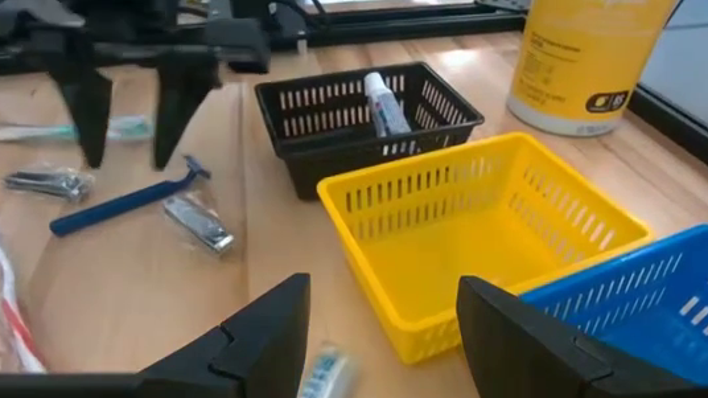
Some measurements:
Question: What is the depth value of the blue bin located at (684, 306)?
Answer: The depth is 23.8 cm.

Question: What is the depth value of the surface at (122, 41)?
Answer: The depth is 28.0 cm.

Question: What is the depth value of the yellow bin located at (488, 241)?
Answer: The depth is 29.4 cm.

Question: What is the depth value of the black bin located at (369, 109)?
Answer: The depth is 36.5 cm.

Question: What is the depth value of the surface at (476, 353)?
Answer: The depth is 9.2 cm.

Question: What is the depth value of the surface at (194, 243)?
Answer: The depth is 29.6 cm.

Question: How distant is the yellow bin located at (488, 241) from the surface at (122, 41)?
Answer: I get 27.6 cm.

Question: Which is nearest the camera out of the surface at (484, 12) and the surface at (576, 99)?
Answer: The surface at (576, 99) sits closer.

